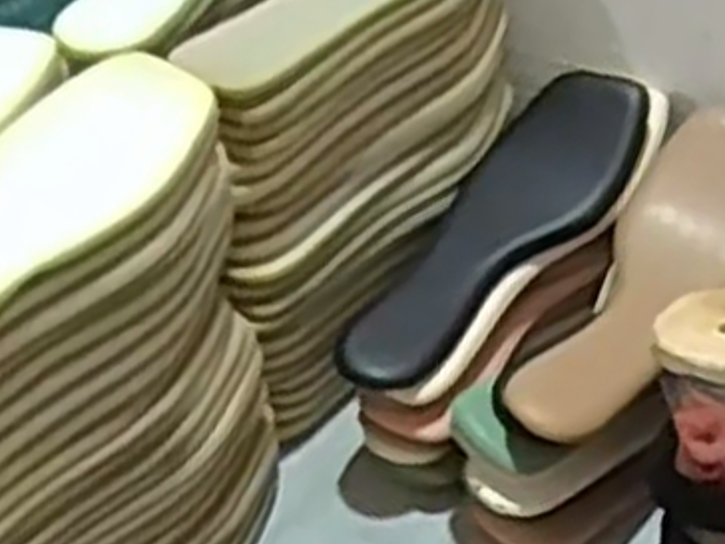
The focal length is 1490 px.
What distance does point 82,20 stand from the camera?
2.530ft

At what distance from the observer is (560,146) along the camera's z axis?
2.694 ft

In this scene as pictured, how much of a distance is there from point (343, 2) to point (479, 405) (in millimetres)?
215

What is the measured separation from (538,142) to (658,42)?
3.45 inches

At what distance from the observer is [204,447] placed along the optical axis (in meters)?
0.723

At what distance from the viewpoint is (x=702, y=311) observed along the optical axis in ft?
2.102

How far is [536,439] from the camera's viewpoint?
0.719 m

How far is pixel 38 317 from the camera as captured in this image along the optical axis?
616 millimetres

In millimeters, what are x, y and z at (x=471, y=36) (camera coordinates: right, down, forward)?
(60, -129, 827)

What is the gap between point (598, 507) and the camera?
788 millimetres

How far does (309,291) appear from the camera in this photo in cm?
80.3

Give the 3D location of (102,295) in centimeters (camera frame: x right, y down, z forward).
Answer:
(-10.8, 1.1, 63.8)

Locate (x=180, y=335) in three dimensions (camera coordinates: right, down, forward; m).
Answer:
(-0.082, 0.030, 0.691)

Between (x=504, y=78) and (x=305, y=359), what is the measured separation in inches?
8.15

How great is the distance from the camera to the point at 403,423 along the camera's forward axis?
761 millimetres
